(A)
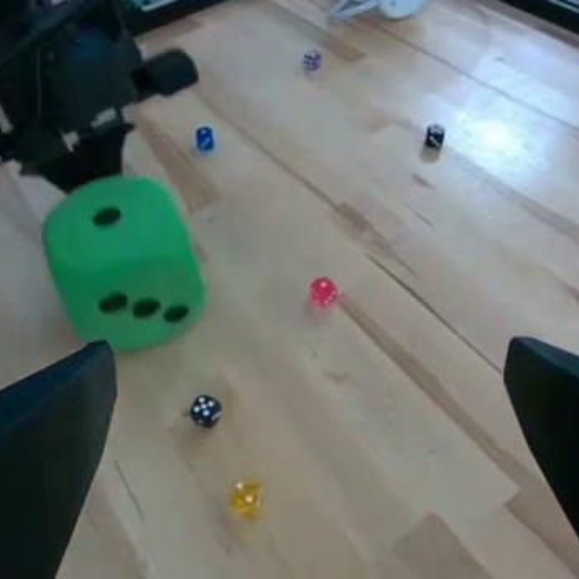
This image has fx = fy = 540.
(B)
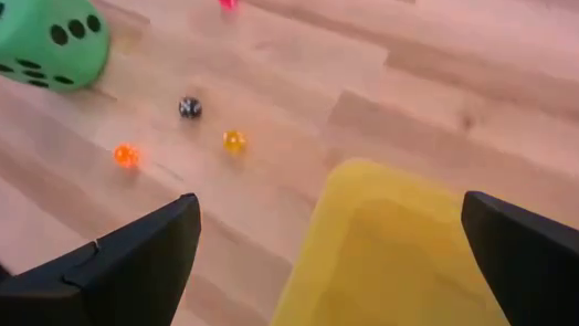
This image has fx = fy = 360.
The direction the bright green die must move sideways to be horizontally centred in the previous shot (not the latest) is right.
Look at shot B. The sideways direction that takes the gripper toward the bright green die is left.
